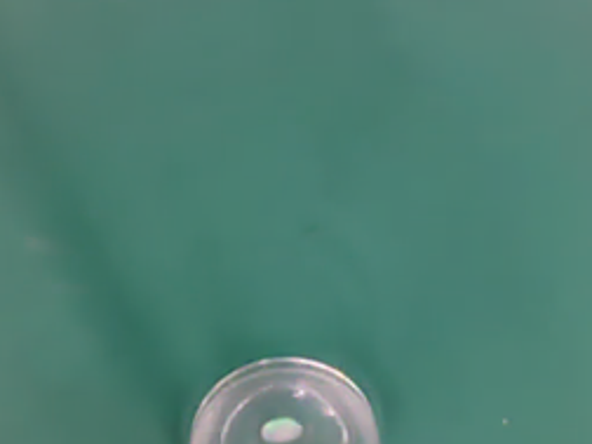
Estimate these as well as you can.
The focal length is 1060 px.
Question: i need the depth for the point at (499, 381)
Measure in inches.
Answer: 16.4 in

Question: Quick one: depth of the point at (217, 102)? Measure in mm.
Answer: 375 mm

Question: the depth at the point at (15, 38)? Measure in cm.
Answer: 36.4 cm

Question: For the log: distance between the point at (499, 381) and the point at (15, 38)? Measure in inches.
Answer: 8.7 in

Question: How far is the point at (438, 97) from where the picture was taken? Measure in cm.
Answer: 37.9 cm

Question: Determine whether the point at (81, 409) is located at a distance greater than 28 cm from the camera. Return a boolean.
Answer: True

